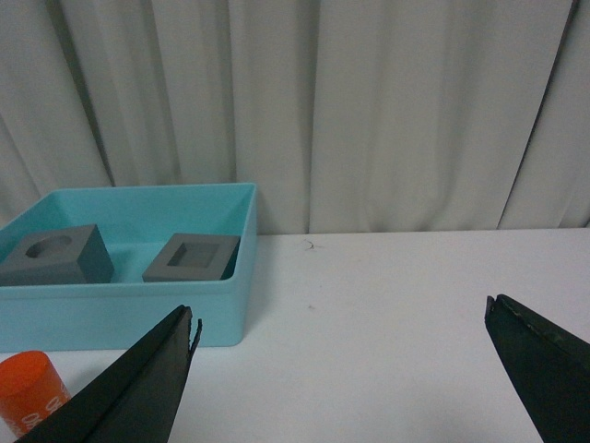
Q1. Sideways, where's the cylinder seen at (32, 392) compared to the fingertips?
A1. Left 0.222 m

Q2. find the forward offset of the cylinder seen at (32, 392) from the fingertips along the gripper's axis
A2. 0.111 m

Q3. As seen by the hand camera, should the hand move up or down to line up on the cylinder seen at (32, 392)?
A3. Down

